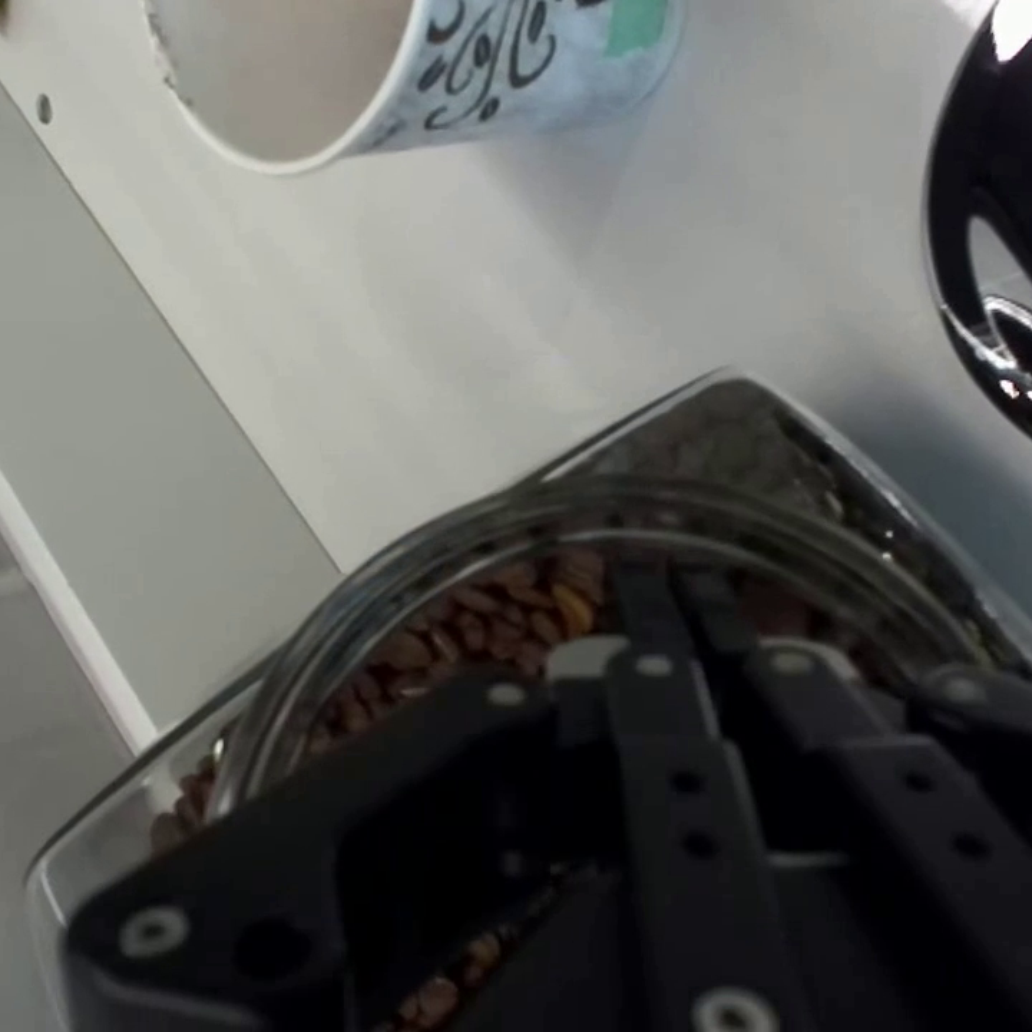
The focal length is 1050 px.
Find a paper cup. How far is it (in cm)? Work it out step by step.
Pixel: (316, 80)
Edges: (169, 86), (654, 86)
Size in the image = 654 − 169 = 485 px
True size ≈ 12.5 cm
Depth = focal length × true size / size in the image = 1050 × 12.5 / 485 = 27.1 cm
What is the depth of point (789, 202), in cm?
27.1
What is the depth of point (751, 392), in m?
0.214
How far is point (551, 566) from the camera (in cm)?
17.7
